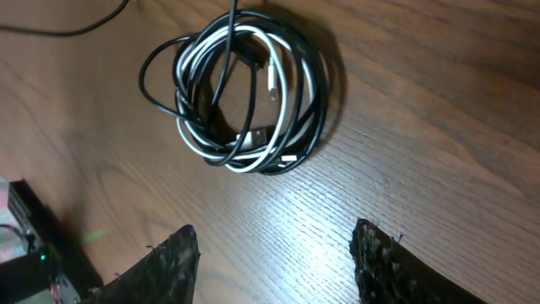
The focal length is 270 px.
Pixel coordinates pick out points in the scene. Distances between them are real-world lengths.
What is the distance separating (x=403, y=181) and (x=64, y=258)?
1.598 ft

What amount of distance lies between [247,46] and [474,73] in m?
0.149

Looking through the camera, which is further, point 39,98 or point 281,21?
point 39,98

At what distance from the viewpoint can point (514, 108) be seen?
14.2 centimetres

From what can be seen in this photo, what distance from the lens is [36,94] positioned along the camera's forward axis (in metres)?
0.450

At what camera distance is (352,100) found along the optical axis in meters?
0.185

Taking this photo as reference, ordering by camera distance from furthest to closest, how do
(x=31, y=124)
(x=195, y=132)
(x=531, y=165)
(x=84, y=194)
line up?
(x=31, y=124) → (x=84, y=194) → (x=195, y=132) → (x=531, y=165)

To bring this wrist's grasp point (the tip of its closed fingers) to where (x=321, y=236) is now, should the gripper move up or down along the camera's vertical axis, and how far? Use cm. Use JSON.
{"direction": "down", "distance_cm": 3.0}

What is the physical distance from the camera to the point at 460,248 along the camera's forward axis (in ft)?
0.528

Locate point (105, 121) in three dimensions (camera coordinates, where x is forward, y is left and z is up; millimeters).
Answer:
(348, 208, 38)

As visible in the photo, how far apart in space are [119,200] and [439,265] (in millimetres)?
349

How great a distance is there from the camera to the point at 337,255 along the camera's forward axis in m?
0.202

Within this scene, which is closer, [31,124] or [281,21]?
[281,21]

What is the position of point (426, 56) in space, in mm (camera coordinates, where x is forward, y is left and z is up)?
(160, -93, 56)

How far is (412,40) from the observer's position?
163mm

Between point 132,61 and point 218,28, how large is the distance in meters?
0.147

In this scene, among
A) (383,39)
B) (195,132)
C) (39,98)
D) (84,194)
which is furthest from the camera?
(39,98)

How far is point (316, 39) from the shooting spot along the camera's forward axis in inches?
7.59

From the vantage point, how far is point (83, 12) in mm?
349

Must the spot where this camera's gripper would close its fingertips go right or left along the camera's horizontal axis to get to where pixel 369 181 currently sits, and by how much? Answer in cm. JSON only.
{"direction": "right", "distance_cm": 6.9}

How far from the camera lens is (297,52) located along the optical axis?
18.0 cm

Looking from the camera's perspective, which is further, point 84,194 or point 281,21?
point 84,194

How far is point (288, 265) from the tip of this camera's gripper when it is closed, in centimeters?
14.4

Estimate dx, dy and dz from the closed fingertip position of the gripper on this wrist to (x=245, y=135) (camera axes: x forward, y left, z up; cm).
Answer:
(11.1, 1.6, 4.6)

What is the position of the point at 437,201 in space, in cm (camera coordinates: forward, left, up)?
(16.5, -10.3, -3.1)

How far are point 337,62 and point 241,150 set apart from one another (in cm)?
9.1
